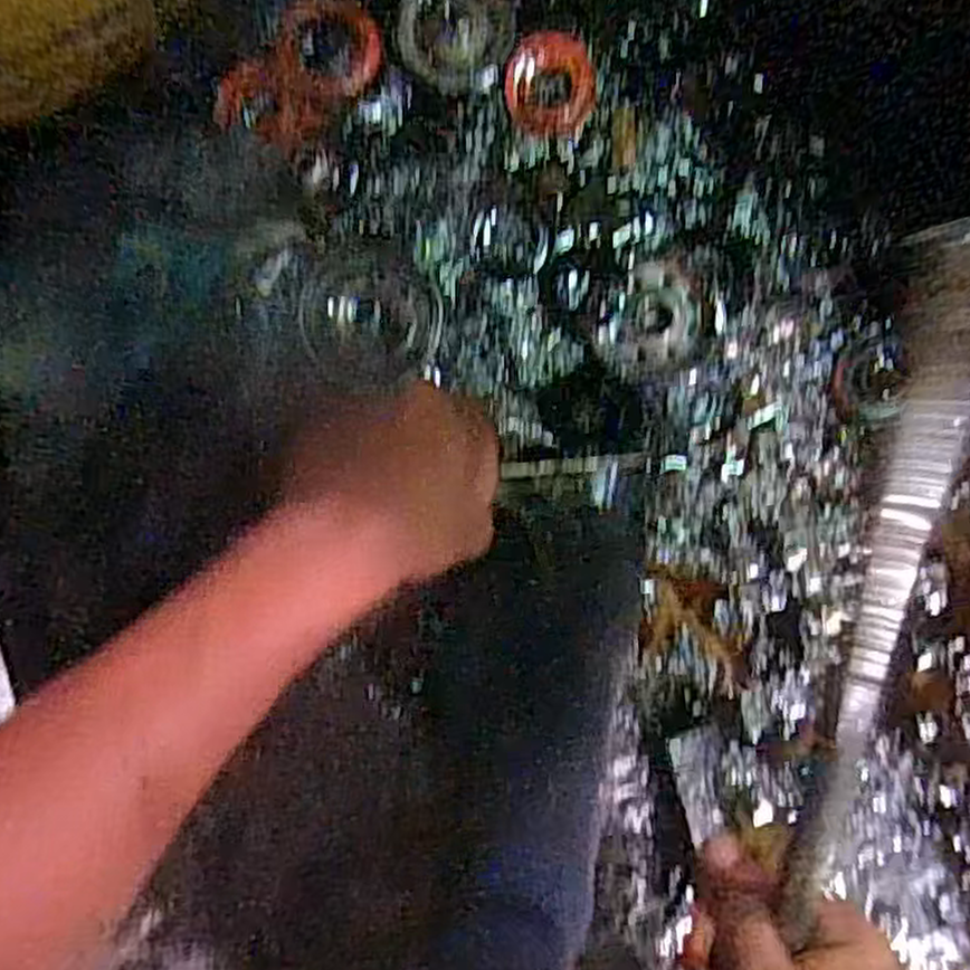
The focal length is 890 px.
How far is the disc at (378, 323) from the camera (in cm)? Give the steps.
Edge pixels: (295, 312), (444, 312)
True size: about 7.9 cm
Size in the image = 444 - 295 = 149 px
Depth = focal length * true size / size in the image = 890 * 7.9 / 149 = 47.2 cm
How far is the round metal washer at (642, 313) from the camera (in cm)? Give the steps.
Edge pixels: (647, 259), (647, 377)
True size: about 6.3 cm
Size in the image = 377 - 259 = 118 px
Depth = focal length * true size / size in the image = 890 * 6.3 / 118 = 47.5 cm
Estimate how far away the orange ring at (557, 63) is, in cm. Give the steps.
Edge pixels: (549, 30), (549, 136)
True size: about 5.5 cm
Size in the image = 136 - 30 = 106 px
Depth = focal length * true size / size in the image = 890 * 5.5 / 106 = 46.2 cm
